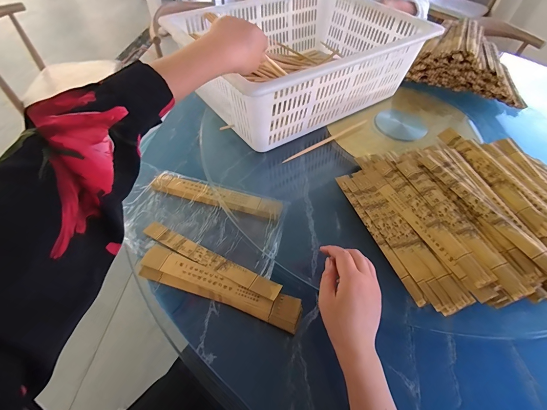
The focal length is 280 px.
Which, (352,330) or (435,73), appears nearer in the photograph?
(352,330)

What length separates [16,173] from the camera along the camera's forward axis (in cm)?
24.9

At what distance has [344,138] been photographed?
0.62 m

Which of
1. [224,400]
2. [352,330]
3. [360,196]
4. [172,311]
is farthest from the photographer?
[360,196]

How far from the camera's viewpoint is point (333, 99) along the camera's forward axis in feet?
1.90

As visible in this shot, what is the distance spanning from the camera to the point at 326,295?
35.9 cm

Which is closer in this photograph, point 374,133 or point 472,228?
point 472,228

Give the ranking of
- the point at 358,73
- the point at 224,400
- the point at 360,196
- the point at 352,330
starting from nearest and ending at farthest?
the point at 352,330 → the point at 224,400 → the point at 360,196 → the point at 358,73

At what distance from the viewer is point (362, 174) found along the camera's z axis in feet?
1.73

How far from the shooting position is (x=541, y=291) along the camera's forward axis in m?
0.37

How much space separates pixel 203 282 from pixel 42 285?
0.21m

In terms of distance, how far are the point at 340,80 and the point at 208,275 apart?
434 millimetres

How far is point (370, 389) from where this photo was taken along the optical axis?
309 millimetres

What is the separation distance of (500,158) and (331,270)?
368mm

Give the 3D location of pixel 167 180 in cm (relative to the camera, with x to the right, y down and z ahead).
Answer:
(-20.9, -4.8, 55.2)

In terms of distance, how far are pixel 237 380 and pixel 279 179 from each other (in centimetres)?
41.1

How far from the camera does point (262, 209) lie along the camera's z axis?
508 mm

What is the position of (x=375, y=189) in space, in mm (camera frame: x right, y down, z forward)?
(182, -28, 495)

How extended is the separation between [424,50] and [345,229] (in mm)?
580

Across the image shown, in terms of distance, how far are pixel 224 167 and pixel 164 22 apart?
33.2cm

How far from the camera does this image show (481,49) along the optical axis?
69.8cm

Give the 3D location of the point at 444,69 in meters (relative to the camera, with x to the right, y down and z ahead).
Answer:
(0.430, -0.343, 0.703)

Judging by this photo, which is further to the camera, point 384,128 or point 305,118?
point 384,128
